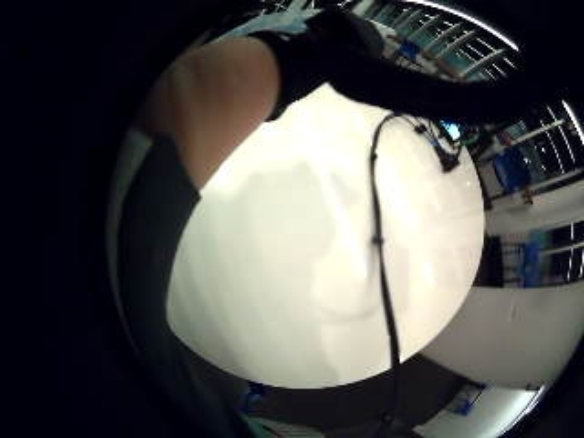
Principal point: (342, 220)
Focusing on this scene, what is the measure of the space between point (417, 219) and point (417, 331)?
184 mm

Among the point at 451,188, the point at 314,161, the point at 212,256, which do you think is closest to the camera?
the point at 212,256

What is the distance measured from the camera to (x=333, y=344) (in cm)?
13.6

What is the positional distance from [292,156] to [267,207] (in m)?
0.08

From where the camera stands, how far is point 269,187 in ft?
0.51

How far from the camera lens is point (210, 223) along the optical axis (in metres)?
0.12

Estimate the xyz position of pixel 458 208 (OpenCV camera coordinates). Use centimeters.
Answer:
(26.9, -2.8, 27.6)

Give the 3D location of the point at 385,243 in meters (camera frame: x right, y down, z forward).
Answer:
(0.059, 0.031, 0.197)

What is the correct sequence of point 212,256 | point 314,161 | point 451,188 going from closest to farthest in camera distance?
point 212,256 < point 314,161 < point 451,188

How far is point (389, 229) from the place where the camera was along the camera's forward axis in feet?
0.67

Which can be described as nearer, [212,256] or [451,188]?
[212,256]

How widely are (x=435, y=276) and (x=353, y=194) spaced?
193mm

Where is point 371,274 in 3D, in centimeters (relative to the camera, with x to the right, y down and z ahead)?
(3.5, 6.5, 17.2)

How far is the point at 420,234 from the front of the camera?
0.724ft

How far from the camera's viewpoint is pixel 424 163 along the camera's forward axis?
273 millimetres

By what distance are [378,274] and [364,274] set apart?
0.02 meters

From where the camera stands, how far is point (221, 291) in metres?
0.12

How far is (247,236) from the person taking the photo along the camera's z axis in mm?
137

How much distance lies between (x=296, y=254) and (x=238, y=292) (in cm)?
8.0

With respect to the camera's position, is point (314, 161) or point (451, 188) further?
point (451, 188)

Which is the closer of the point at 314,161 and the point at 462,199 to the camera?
the point at 314,161

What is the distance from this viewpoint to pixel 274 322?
0.412 ft
